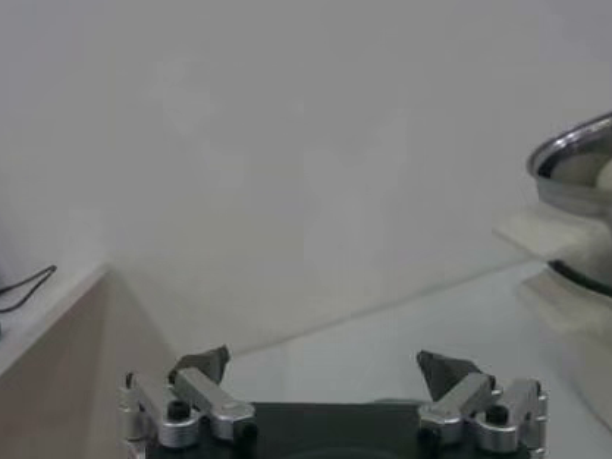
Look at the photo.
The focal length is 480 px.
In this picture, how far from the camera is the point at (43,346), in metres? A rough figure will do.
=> About 0.71 metres
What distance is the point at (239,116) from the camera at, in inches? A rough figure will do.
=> About 25 inches
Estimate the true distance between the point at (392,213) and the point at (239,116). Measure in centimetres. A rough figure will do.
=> About 24 centimetres
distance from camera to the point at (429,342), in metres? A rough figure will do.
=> About 0.58 metres
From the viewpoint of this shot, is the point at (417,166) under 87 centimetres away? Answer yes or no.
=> Yes
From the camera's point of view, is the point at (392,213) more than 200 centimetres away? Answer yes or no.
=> No
